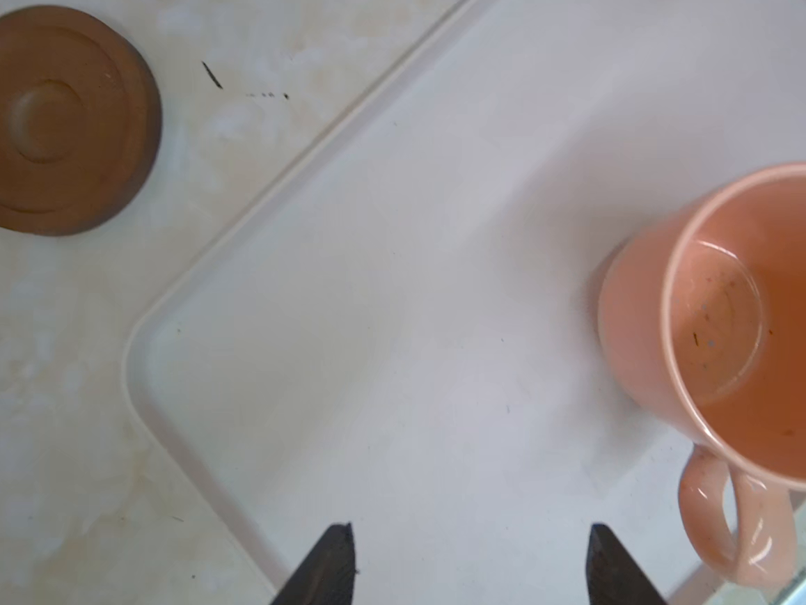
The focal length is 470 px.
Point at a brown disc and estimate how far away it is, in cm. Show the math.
Pixel: (49, 115)
Edge pixels: (30, 232), (65, 7)
Span in pixels = √((65 - 30)² + (232 - 7)²) = 228 px
Actual span ≈ 10.8 cm
Depth = focal length · actual span / span in pixels = 470 · 10.8 / 228 = 22.3 cm
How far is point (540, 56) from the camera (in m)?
0.238
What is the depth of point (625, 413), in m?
0.228
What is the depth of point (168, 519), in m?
0.233
